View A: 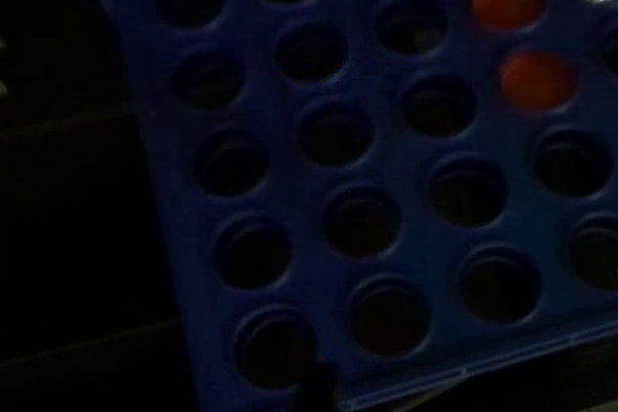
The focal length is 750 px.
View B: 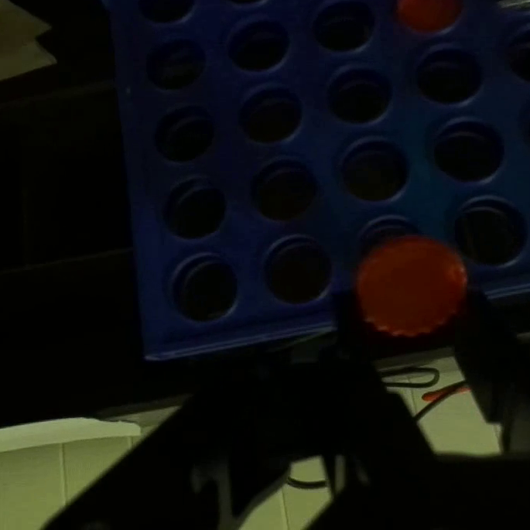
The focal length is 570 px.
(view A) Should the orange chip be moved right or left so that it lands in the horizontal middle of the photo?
left
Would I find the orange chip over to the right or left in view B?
right
